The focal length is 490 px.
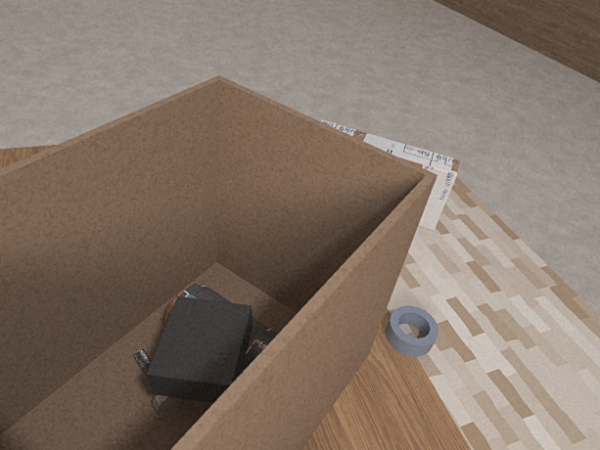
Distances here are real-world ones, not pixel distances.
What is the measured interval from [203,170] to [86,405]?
0.222 m

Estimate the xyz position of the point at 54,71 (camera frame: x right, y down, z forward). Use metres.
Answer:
(-1.040, -0.648, 2.075)

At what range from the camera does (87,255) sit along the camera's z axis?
370mm

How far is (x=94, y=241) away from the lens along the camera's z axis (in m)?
0.369

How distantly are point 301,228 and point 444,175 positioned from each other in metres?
0.236

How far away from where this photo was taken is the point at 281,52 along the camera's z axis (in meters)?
2.525

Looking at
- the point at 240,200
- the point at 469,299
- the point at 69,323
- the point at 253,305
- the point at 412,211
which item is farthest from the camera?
the point at 469,299

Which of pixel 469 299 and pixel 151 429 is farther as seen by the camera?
pixel 469 299

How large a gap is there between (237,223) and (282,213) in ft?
0.217

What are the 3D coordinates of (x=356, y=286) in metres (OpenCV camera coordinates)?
(0.033, 0.036, 0.287)

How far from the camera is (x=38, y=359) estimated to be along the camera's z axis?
1.241ft

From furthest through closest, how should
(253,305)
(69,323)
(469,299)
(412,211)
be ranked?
(469,299)
(253,305)
(69,323)
(412,211)

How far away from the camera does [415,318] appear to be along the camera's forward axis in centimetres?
51.1

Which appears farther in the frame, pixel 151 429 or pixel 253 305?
pixel 253 305

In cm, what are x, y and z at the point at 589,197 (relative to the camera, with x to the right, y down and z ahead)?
(110.7, -10.7, 186.9)

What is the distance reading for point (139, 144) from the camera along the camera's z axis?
361mm

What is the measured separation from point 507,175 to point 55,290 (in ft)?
6.089

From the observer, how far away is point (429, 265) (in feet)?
1.940

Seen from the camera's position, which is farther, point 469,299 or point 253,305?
point 469,299

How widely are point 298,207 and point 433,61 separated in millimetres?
2544

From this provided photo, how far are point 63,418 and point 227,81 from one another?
1.003 ft

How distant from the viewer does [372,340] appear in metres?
0.457

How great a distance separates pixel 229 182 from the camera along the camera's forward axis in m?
0.463
